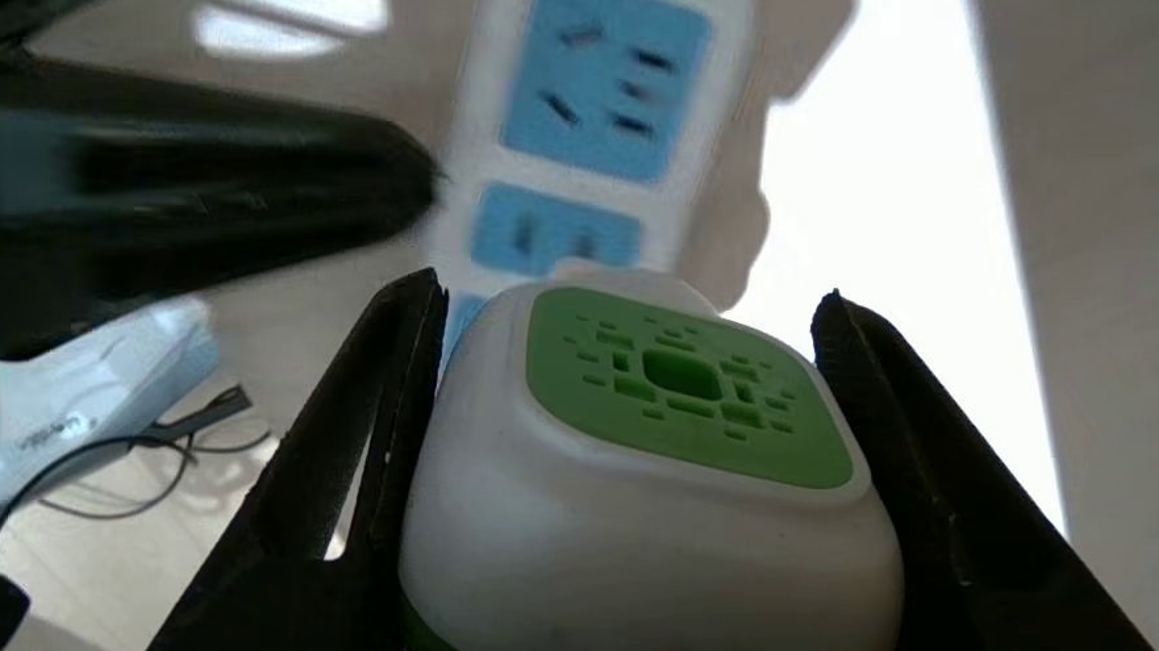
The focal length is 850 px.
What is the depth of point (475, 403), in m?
0.082
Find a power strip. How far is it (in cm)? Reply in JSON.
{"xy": [611, 48], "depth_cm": 18.4}
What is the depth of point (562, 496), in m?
0.073
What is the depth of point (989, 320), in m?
0.208
